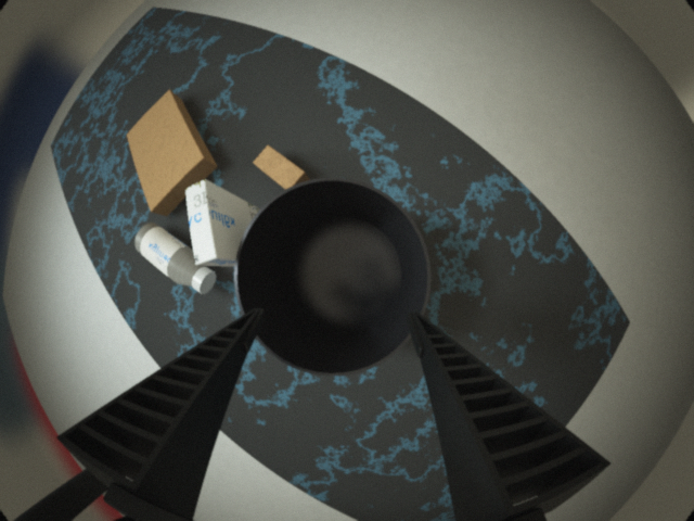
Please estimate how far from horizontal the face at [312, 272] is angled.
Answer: About 0 deg
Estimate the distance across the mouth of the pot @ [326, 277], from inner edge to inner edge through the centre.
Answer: About 0.142m
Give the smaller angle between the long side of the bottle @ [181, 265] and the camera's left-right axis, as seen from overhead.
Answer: About 27 deg
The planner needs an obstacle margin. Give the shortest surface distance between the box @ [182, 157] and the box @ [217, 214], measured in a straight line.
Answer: About 0.092m
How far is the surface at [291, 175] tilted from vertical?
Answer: About 89 deg
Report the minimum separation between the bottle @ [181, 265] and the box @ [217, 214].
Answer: About 0.054m
